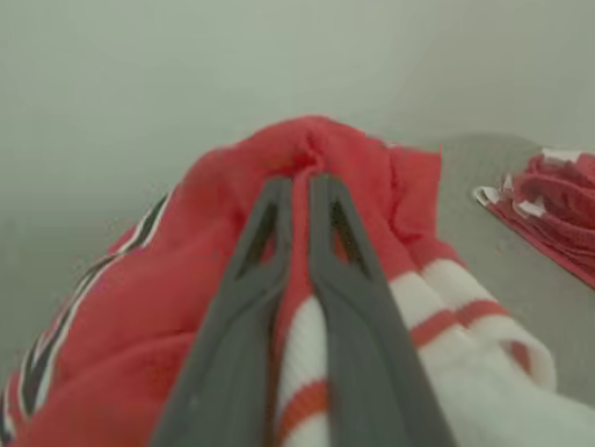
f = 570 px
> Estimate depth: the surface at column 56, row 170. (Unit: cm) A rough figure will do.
48 centimeters
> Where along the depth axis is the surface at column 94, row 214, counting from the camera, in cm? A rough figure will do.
33 centimeters
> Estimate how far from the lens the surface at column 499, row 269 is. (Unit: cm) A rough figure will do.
37 centimeters
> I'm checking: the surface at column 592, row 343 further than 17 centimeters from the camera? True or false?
True
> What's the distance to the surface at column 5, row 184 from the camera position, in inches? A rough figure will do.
18 inches
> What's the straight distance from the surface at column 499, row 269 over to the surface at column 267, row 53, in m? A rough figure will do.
0.31 meters
